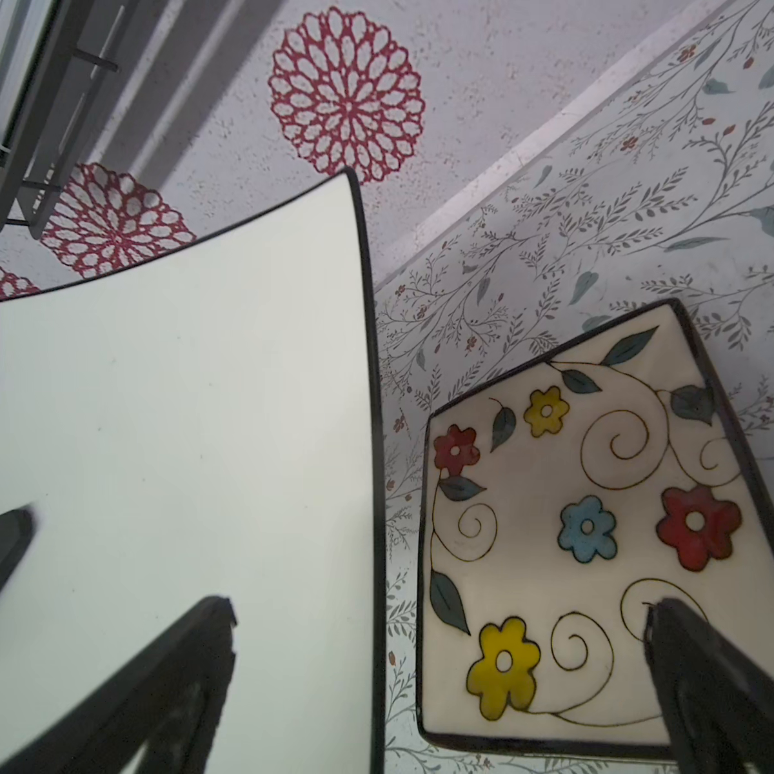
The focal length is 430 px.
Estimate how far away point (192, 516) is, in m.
0.172
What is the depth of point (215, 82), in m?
0.466
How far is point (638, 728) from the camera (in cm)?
19.6
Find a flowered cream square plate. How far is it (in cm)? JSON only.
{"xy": [596, 501], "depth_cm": 26.1}
